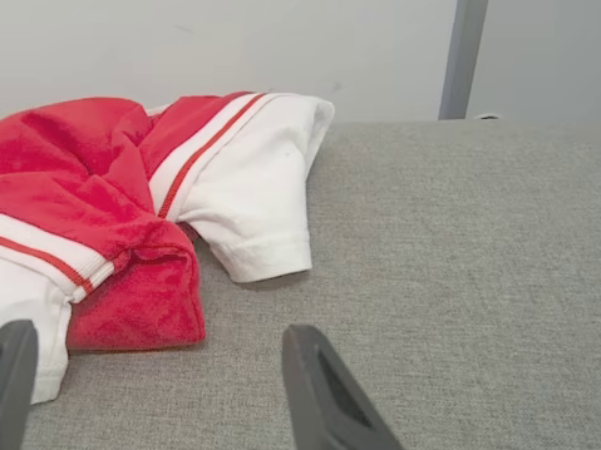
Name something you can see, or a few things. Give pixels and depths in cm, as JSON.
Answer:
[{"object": "garment", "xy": [65, 247], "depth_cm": 21.6}]

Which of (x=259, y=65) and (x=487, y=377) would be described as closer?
(x=487, y=377)

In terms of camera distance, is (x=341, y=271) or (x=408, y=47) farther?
(x=408, y=47)

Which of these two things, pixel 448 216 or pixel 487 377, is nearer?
pixel 487 377

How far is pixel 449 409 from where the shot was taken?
22.6cm

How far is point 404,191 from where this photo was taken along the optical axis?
1.136ft

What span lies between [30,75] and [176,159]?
0.421 metres

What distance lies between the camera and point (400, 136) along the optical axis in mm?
418

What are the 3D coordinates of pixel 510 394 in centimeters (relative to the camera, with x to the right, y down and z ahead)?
(7.0, 5.8, 23.4)

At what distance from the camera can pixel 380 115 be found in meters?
0.669

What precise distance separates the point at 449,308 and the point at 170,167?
0.421 feet

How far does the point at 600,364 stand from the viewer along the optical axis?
0.823 ft

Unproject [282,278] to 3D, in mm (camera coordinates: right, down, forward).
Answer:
(-8, 23, 275)

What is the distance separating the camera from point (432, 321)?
0.852 feet

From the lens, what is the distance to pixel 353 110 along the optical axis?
664mm

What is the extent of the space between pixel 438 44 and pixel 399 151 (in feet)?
0.920

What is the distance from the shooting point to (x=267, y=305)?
26.0 cm

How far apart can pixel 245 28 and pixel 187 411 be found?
470mm
